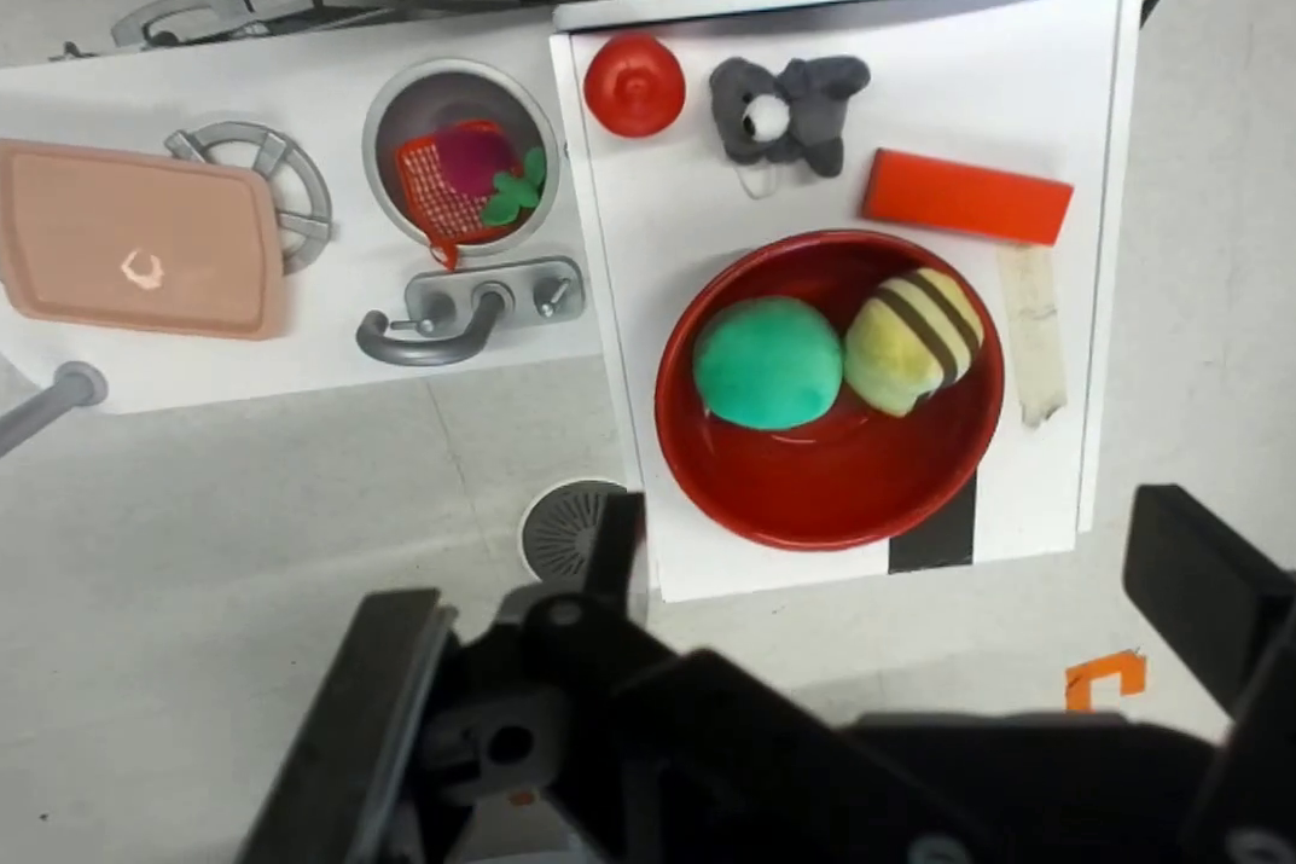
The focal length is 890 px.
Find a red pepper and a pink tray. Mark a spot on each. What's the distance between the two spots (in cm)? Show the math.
Red pepper: at (635, 86), depth ≈ 34.1 cm
Pink tray: at (134, 235), depth ≈ 73.6 cm
Offset across the image ≈ 45.9 cm
Depth offset = 73.6 - 34.1 = 39.5 cm
Total distance = √(offset across the image² + depth offset²) = √(45.9² + 39.5²) = 60.6 cm
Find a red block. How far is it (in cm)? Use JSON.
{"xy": [968, 196], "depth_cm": 40.3}
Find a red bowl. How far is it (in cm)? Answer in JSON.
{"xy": [806, 506], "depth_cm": 44.0}
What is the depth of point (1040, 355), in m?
0.455
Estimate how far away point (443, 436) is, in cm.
135.2
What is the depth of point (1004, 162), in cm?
41.2
